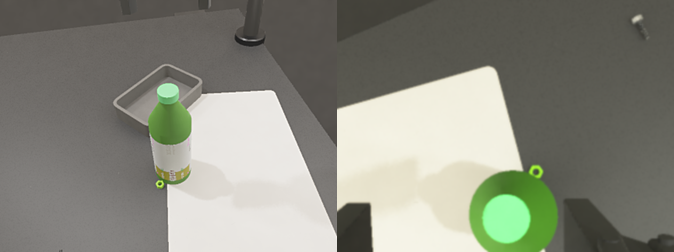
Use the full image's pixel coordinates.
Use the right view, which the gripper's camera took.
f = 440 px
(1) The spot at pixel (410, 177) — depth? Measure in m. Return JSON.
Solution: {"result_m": 0.497}
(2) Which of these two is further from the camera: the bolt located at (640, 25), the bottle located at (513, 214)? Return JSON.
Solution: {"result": "bolt"}
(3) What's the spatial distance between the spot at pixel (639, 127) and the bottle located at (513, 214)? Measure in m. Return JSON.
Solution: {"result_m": 0.252}
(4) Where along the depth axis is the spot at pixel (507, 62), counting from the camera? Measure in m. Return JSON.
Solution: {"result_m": 0.508}
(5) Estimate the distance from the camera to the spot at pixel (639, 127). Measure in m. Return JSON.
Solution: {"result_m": 0.484}
